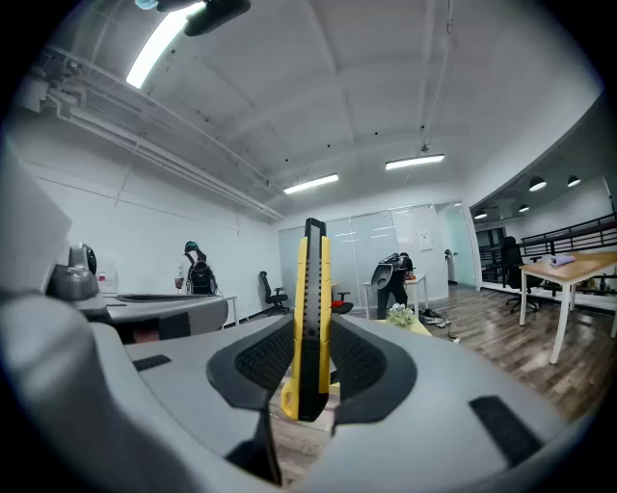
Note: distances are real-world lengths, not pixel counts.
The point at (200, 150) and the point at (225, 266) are 242 cm apart.
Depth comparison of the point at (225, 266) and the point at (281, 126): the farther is the point at (225, 266).
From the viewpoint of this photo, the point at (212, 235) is 257 cm away.
